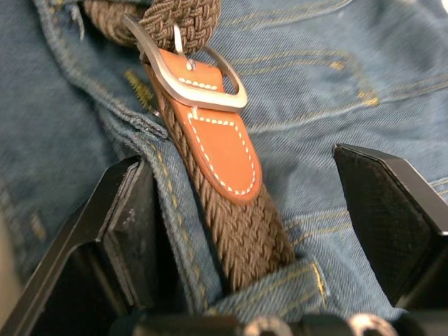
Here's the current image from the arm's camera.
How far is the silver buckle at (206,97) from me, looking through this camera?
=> 88 mm
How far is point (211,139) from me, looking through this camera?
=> 87 mm
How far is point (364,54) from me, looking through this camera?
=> 165 mm
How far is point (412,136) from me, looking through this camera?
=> 148 mm
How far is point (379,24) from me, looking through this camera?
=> 175 mm
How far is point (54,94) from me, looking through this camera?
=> 93 mm
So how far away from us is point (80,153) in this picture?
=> 87 mm
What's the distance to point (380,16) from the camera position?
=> 174 mm
